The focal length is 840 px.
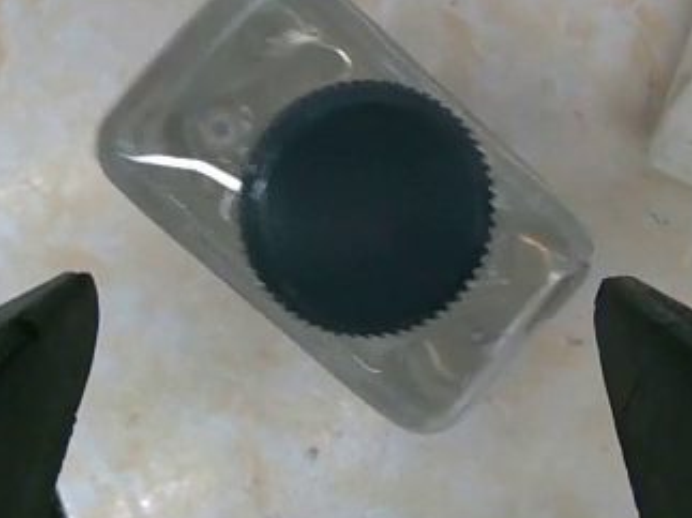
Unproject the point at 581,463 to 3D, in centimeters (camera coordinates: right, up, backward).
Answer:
(8.6, -7.4, -31.2)

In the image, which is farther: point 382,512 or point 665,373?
point 382,512

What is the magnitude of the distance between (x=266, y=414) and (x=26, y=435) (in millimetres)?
178

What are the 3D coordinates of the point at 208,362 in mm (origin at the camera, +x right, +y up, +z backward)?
(-47, -35, -294)

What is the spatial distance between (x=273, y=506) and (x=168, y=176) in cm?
20.5

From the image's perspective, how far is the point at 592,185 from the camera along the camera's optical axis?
0.979 feet

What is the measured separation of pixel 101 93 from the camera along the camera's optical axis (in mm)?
278

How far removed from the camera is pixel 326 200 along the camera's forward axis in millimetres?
109

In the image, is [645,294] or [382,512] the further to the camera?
[382,512]

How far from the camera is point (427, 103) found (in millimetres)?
110

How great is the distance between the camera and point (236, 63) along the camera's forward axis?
0.122 meters

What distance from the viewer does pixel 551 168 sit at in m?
0.296

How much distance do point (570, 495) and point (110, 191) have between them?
19.7 centimetres

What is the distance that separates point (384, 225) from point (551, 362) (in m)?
0.211

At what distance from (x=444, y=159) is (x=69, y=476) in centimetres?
23.0

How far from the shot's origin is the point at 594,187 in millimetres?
299

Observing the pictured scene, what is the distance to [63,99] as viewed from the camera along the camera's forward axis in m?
0.277

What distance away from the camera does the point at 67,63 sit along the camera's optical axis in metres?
0.276

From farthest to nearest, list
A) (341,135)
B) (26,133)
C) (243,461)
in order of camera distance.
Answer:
(243,461) → (26,133) → (341,135)

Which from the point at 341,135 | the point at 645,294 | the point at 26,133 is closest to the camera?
the point at 341,135

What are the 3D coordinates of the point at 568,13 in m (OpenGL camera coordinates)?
(0.079, 0.087, -0.289)

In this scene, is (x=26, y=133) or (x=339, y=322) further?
(x=26, y=133)

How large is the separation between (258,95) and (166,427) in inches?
7.79
